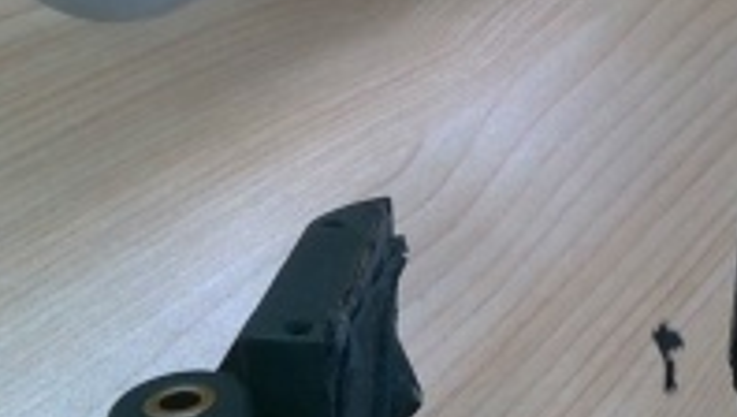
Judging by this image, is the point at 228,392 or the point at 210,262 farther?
the point at 210,262

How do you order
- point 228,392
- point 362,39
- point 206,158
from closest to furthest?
point 228,392 < point 206,158 < point 362,39

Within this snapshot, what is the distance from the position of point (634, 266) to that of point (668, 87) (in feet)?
0.20

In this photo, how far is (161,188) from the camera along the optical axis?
0.19 metres

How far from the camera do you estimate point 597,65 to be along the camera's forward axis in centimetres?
22.9

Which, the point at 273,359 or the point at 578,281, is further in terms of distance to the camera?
the point at 578,281

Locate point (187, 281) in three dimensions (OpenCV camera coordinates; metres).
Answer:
(-0.038, 0.016, 0.179)

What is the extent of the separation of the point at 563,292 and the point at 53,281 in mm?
112

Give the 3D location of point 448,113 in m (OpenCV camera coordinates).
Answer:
(0.021, -0.025, 0.212)

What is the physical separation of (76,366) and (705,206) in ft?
0.52

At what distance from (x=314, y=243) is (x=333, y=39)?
0.421ft

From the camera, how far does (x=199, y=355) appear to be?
0.564 feet

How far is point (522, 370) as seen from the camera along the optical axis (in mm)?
181

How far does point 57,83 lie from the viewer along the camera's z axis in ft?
0.65

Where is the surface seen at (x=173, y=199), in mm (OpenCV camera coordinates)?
(-42, -2, 188)

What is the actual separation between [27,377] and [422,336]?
7.9 centimetres

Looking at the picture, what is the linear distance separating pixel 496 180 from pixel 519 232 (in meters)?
0.01

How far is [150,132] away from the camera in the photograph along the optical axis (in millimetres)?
195

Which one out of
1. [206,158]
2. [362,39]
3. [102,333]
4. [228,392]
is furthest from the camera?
[362,39]

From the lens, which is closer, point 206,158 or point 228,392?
point 228,392

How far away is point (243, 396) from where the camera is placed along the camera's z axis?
0.246 ft

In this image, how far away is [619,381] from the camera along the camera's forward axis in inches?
7.21

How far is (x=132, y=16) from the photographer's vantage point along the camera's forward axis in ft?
0.68
